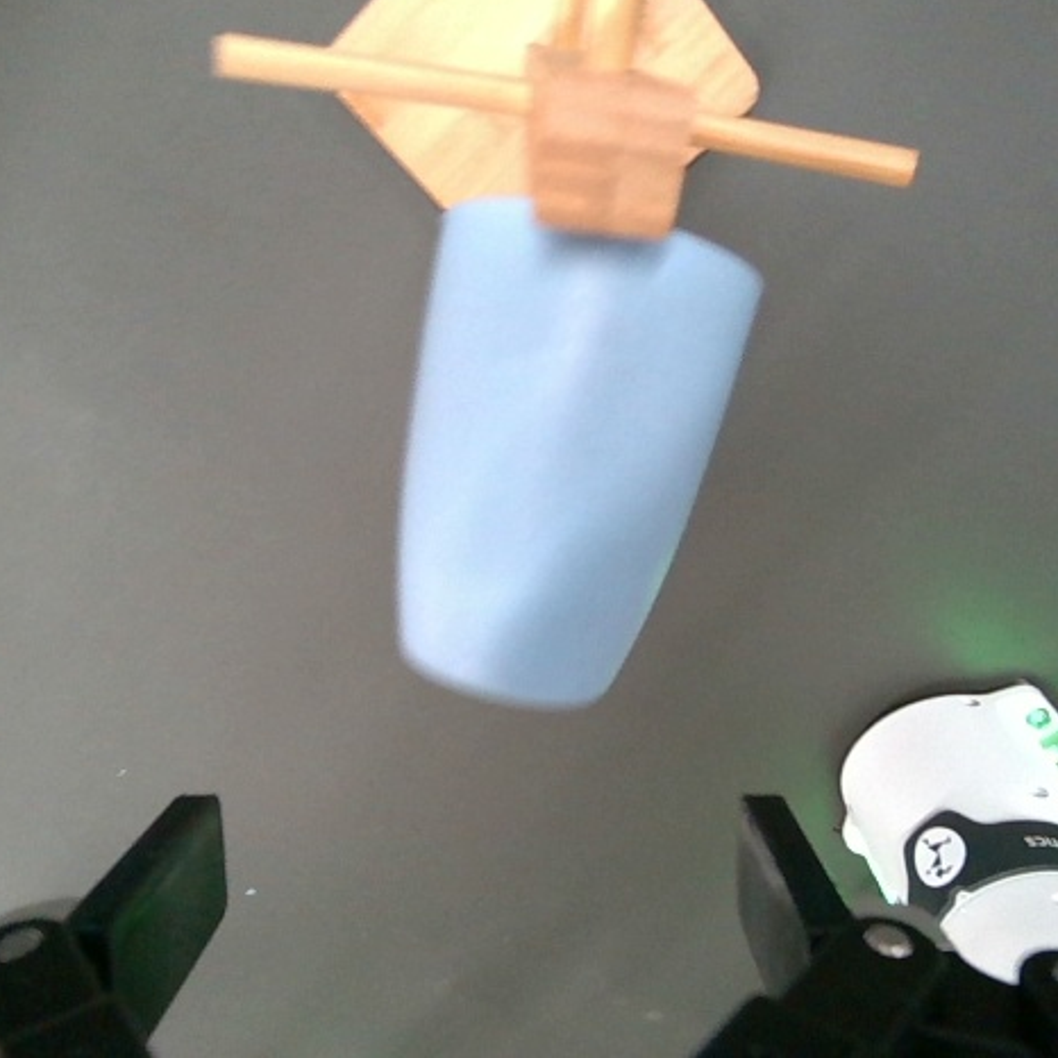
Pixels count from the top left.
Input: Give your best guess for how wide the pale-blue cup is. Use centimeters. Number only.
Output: 6.5
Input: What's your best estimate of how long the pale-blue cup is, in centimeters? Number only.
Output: 10.0
